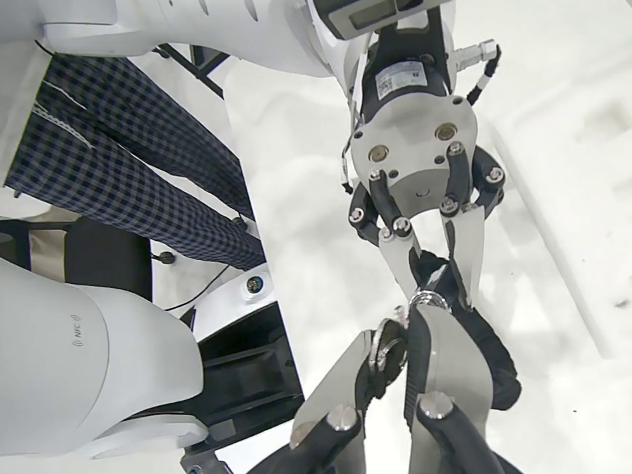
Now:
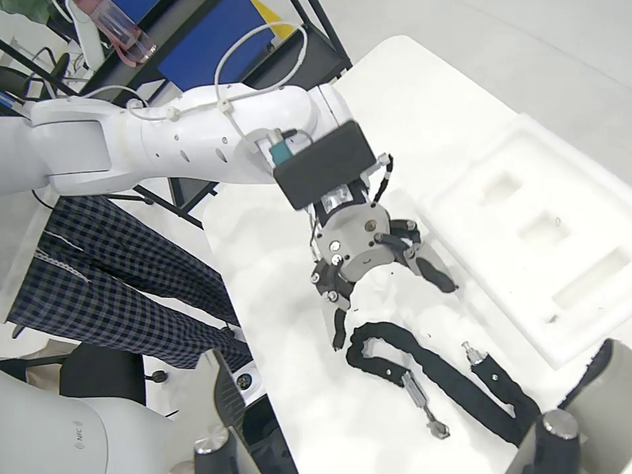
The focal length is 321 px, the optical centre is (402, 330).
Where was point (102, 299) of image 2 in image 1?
[107, 171]
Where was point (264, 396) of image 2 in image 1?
[274, 303]
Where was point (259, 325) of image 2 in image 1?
[280, 233]
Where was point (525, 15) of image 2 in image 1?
out of view
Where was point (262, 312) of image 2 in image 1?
[284, 217]
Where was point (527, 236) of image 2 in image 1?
[622, 194]
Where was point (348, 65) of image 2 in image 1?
out of view
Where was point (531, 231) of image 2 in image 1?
[628, 188]
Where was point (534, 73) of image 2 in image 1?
out of view
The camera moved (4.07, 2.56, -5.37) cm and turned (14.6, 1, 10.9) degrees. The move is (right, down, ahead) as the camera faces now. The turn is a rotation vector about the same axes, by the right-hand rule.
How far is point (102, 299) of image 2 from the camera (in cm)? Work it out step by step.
In image 1: (107, 171)
Lens distortion: too large to triangulate
Depth by eye ~ 70.3 cm
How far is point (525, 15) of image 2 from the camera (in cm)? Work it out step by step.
In image 1: out of view, so can't triangulate
Depth by eye ~ 130.0 cm
